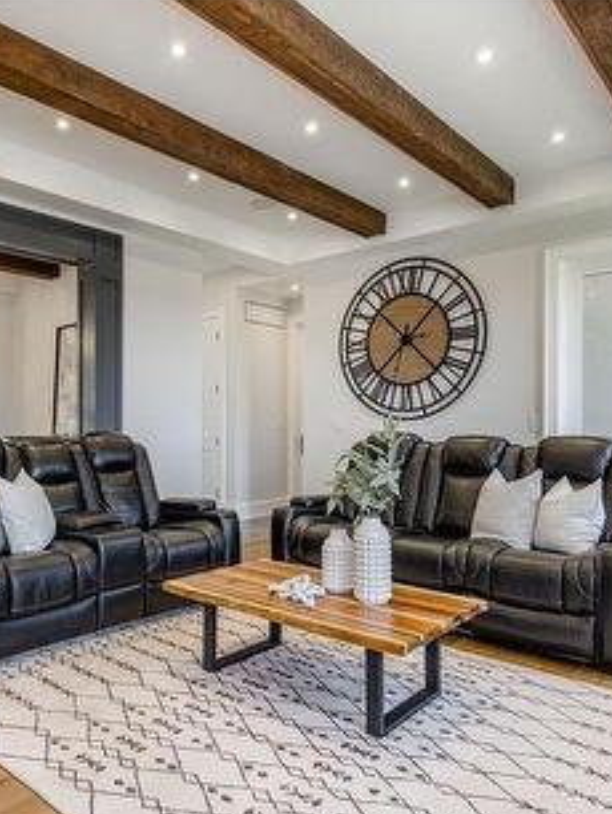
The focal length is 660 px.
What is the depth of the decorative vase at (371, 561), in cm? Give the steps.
Edges: (372, 516), (374, 606)
Physical size ≈ 36.8 cm
Size in the image = √((374 - 372)² + (606 - 516)²) = 90 px
Distance = focal length × physical size / size in the image = 660 × 36.8 / 90 = 269.9 cm
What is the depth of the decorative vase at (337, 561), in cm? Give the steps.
Edges: (337, 527), (337, 594)
Physical size ≈ 28.6 cm
Size in the image = 594 - 527 = 67 px
Distance = focal length × physical size / size in the image = 660 × 28.6 / 67 = 281.7 cm
